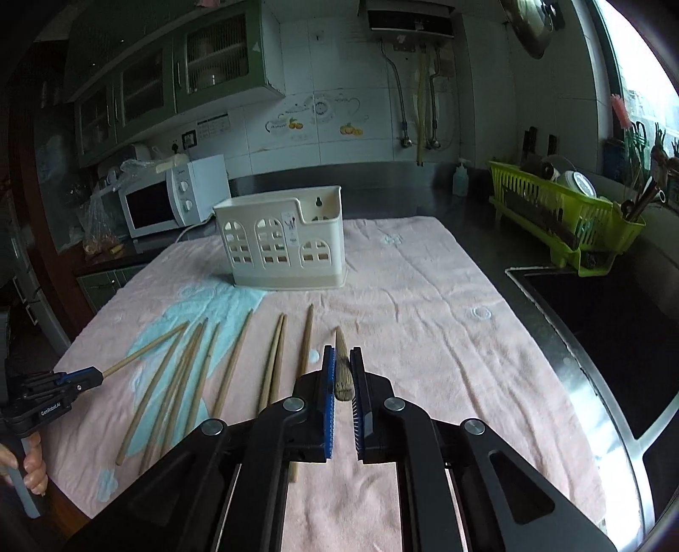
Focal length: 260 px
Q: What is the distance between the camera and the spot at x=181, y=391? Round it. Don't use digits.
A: twenty-four centimetres
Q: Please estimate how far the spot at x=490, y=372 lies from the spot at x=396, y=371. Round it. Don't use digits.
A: ten centimetres
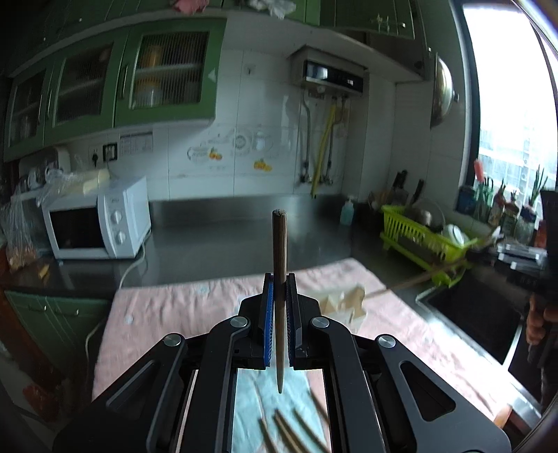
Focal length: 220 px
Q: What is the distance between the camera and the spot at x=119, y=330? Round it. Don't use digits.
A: thirty-four centimetres
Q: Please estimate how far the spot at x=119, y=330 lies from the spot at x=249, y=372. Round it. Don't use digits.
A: thirty-one centimetres
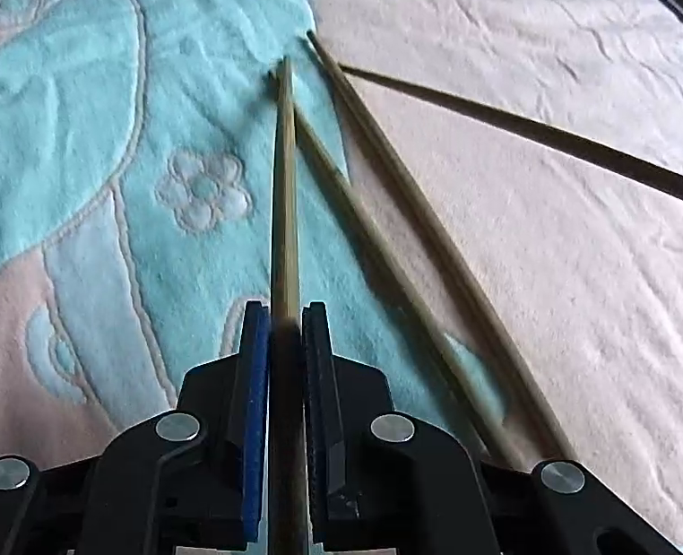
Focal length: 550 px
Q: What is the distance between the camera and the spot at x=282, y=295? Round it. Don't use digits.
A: thirteen centimetres
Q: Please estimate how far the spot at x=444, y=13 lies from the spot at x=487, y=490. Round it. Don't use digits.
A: twenty-nine centimetres
